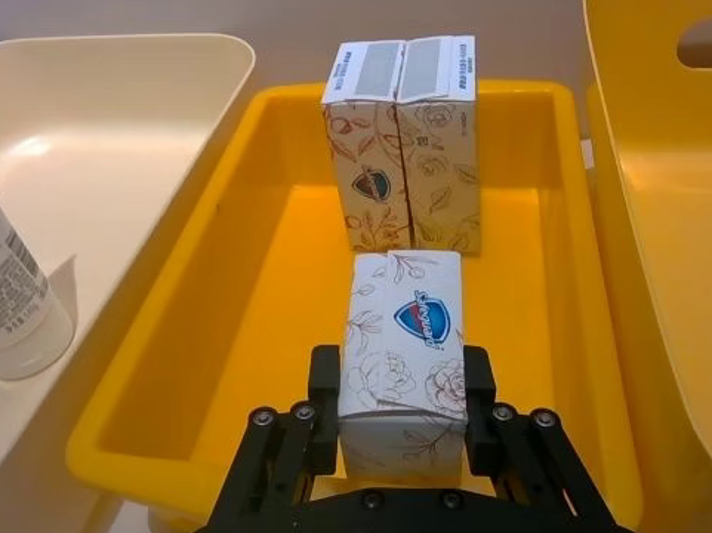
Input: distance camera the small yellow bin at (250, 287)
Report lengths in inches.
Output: That's 12.6 in.
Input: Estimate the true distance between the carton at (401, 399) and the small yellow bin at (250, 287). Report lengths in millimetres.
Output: It's about 185 mm.
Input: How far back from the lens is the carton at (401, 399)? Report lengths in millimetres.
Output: 152 mm or so.
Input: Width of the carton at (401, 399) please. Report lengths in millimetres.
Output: Just about 32 mm.
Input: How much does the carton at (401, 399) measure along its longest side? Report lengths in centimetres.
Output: It measures roughly 6.5 cm.
